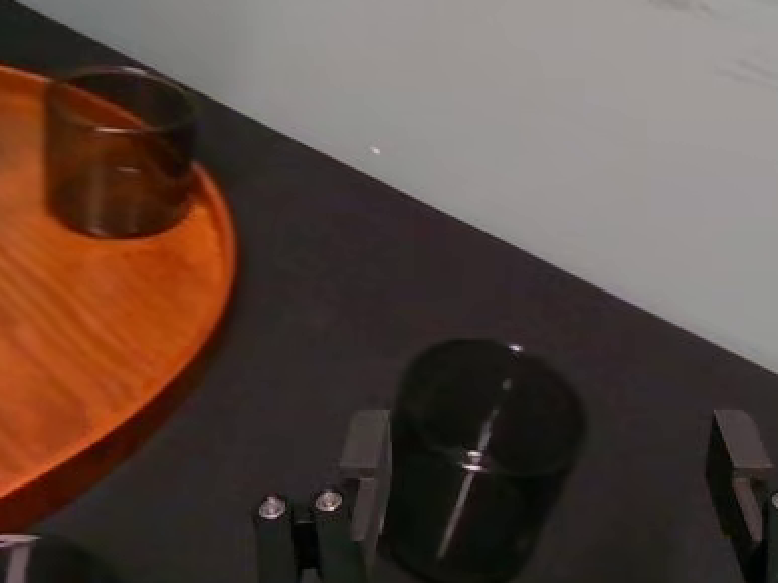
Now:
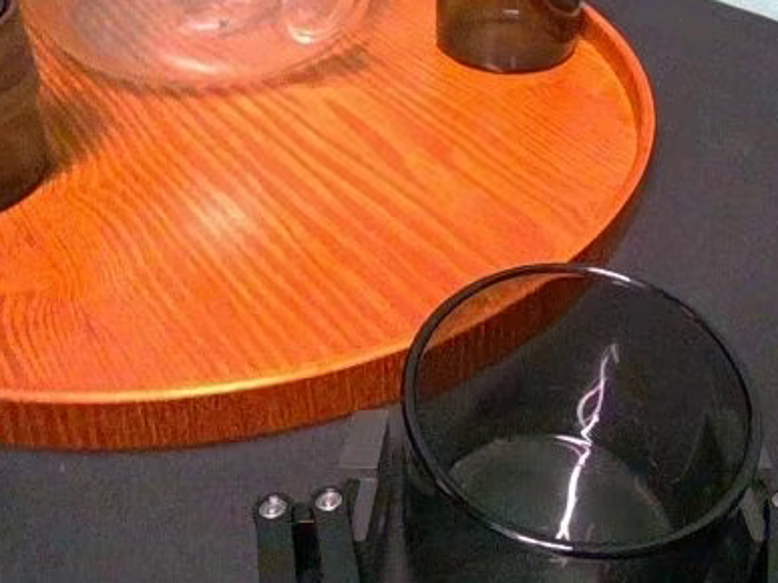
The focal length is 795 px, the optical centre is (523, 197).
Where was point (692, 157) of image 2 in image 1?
[267, 328]
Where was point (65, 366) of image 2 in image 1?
out of view
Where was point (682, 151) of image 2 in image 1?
[260, 322]
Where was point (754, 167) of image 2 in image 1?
[323, 338]
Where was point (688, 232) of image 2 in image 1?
[237, 404]
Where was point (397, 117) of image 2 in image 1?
out of view
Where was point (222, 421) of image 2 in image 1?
out of view
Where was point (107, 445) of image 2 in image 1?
out of view
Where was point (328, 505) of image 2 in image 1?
on the gripper
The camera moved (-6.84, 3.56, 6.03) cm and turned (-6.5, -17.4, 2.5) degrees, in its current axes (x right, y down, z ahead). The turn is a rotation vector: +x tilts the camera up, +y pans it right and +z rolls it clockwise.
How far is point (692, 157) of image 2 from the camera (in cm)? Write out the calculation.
Match in image 1: (267, 328)
Lens distortion: small
Corrected for the turn = (267, 328) rotated by (6.5, 17.4, -2.5) degrees = (522, 237)
Parallax in x = 522 - 692 = -170 px
Pixels from centre = 522 - 523 = -1 px
Depth = (focal length * move right - pixels from centre * move ahead) / parallax = (795 * (-6.84) - (-1) * 6.03) / (-170) = (-5437.8 - (-6.03)) / (-170) = -5431.77 / (-170) = 32.0 cm
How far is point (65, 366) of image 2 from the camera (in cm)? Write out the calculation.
Match in image 1: out of view, so can't triangulate
Depth by eye: about 20.4 cm
